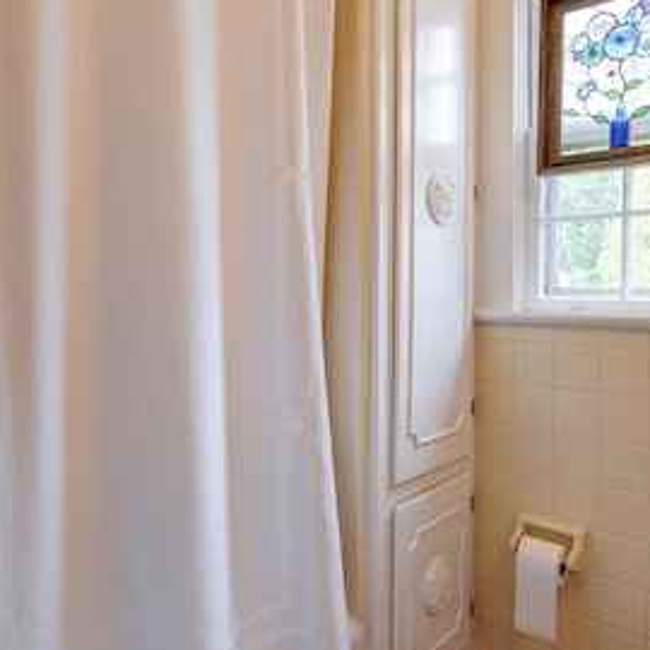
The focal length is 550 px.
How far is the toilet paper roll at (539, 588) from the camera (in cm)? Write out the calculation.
Opposite edges: (541, 538), (533, 638)
True size ~ 25.4 cm
Apparent size = sqrt((541 - 533)**2 + (638 - 538)**2) = 100 px
Depth = focal length * true size / apparent size = 550 * 25.4 / 100 = 139.7 cm
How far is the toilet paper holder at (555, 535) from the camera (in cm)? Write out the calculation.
Opposite edges: (510, 536), (584, 558)
True size ~ 20.2 cm
Apparent size = sqrt((584 - 510)**2 + (558 - 536)**2) = 77 px
Depth = focal length * true size / apparent size = 550 * 20.2 / 77 = 144.3 cm
